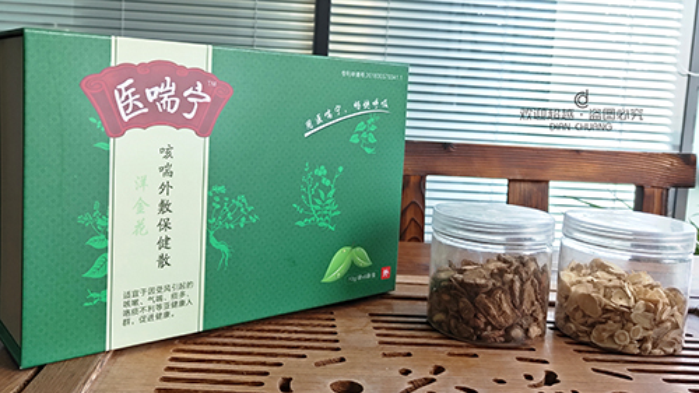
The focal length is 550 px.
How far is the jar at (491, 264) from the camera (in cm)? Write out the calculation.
Endpoints: (490, 202), (490, 345)
Actual span ≈ 11.3 cm
Span in pixels = 345 - 202 = 143 px
Distance from the camera = focal length · actual span / span in pixels = 550 · 11.3 / 143 = 43.5 cm
